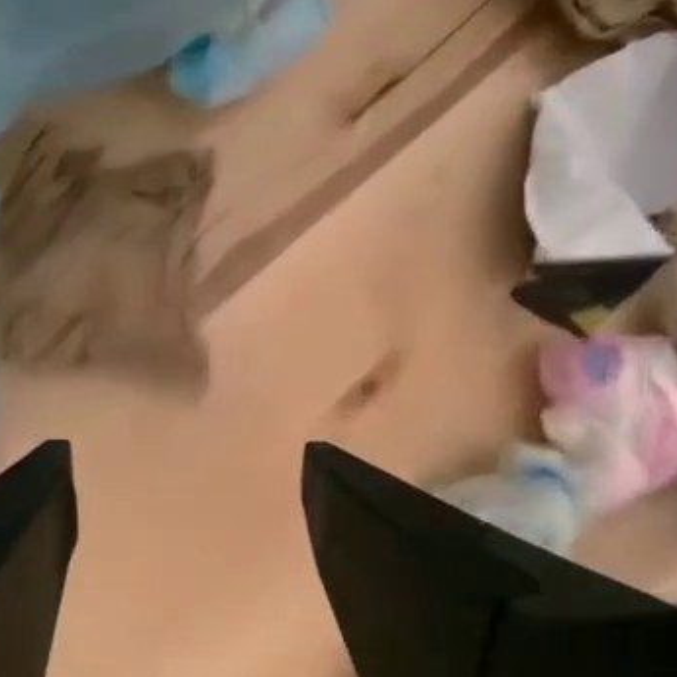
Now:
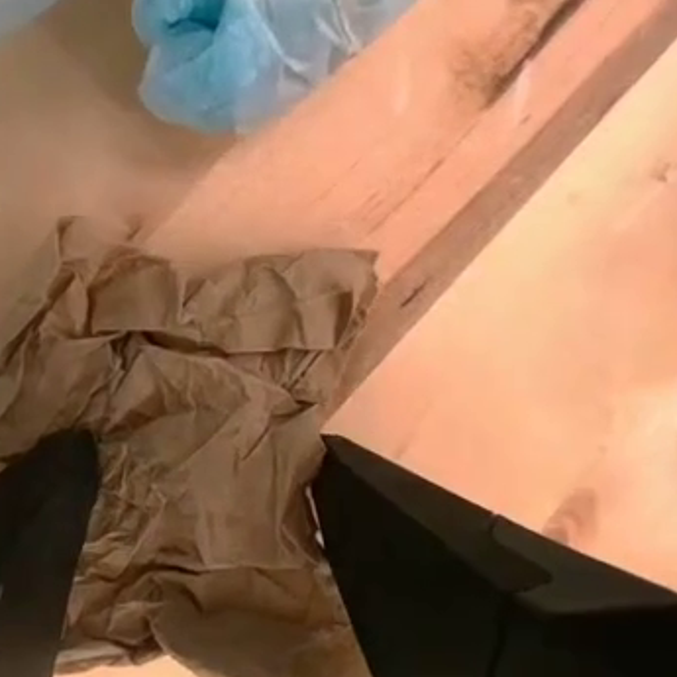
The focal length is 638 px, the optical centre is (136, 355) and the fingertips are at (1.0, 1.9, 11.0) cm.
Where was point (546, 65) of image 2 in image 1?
[378, 111]
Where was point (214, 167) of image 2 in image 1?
[197, 135]
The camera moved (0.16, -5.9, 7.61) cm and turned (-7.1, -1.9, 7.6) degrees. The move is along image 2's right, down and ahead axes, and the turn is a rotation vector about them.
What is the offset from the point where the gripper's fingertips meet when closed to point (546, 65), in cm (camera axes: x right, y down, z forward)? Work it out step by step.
In image 1: (378, 111)
Lens distortion: small
Corrected for the turn = (378, 111) rotated by (7.1, 1.9, -7.6) degrees = (376, -23)
Disparity in x = 376 − 546 = -170 px
Pixels from centre = 376 − 136 = 240 px
Depth = (focal length × move right − pixels from centre × move ahead) / disparity = (638 × 0.16 − 240 × 7.61) / (-170) = (102.08 − 1826.4) / (-170) = -1724.32 / (-170) = 10.1 cm
Right of the camera = (x − centre x) × depth / focal length = (546 − 136) × 10.1 / 638 = 6.5 cm
Down from the camera = (y − centre y) × depth / focal length = (65 − 355) × 10.1 / 638 = -4.6 cm
From the fingertips = (right, down, depth) − fingertips = (6.5, -4.6, 10.1) − (1.0, 1.9, 11.0) = (5.5, -6.5, -0.9) cm
Would closing now pinch that exact spot? no
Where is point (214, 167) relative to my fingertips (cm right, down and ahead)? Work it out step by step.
In image 1: (197, 135)
Lens distortion: small
Corrected for the turn = (197, 135) rotated by (7.1, 1.9, -7.6) degrees = (185, 33)
Disparity in y = 33 − 167 = -134 px
Pixels from centre = 33 − 355 = -322 px
Depth = (focal length × move down − pixels from centre × move ahead) / disparity = (638 × (-5.9) − (-322) × 7.61) / (-134) = (-3764.2 − (-2450.42)) / (-134) = -1313.78 / (-134) = 9.8 cm
Right of the camera = (x − centre x) × depth / focal length = (214 − 136) × 9.8 / 638 = 1.2 cm
Down from the camera = (y − centre y) × depth / focal length = (167 − 355) × 9.8 / 638 = -2.9 cm
From the fingertips = (right, down, depth) − fingertips = (1.2, -2.9, 9.8) − (1.0, 1.9, 11.0) = (0.2, -4.8, -1.2) cm
Would closing now pinch that exact spot? no
